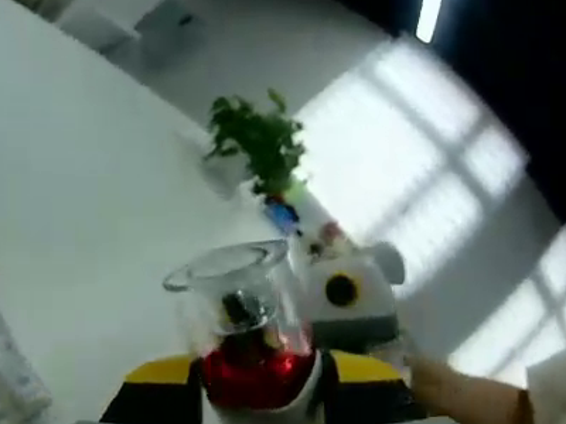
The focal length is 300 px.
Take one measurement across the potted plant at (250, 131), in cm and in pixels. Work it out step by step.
Physical size ≈ 34.7 cm
Endpoints: (213, 106), (297, 163)
Size in the image = sqrt((297 - 213)^2 + (163 - 106)^2) = 102 px
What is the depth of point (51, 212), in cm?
25.3
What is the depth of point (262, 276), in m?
0.099
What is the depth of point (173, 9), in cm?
284.7
